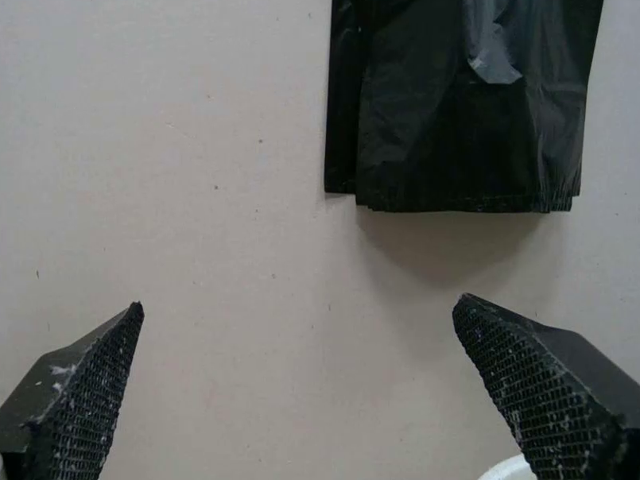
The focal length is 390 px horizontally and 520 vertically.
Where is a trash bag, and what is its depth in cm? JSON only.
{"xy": [457, 112], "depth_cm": 39.8}
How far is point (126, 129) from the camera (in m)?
0.504
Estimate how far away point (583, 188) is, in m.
0.491
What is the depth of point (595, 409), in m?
0.080
